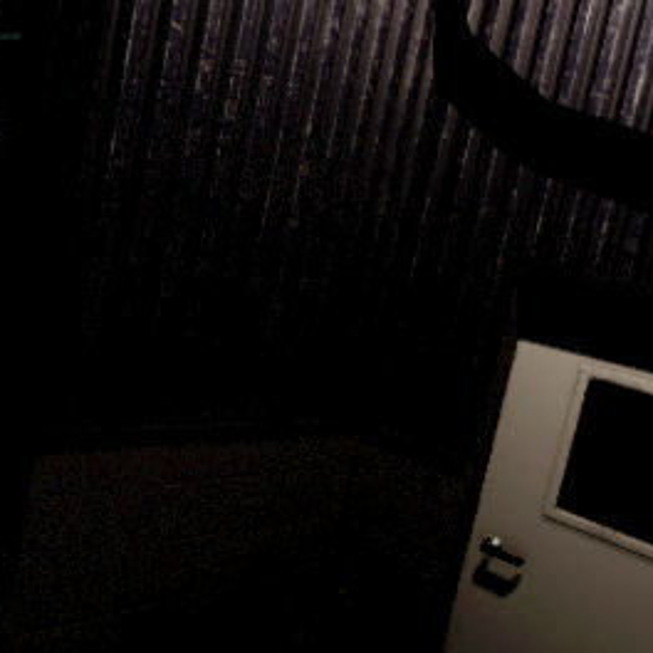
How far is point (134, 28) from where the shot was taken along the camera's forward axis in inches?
118

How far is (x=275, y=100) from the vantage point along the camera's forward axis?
3.58 m

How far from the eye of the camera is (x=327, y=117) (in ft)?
12.6

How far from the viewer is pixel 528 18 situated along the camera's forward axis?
405cm

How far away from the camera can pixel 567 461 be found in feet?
12.8

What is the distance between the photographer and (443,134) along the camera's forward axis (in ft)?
14.2

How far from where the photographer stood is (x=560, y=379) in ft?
13.0

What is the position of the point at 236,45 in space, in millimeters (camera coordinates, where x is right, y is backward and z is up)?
(-367, -3360, 1144)

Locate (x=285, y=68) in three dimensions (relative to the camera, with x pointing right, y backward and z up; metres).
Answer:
(-0.17, -3.58, 1.12)

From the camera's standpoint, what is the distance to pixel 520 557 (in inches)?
158

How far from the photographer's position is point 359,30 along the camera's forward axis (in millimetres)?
3868
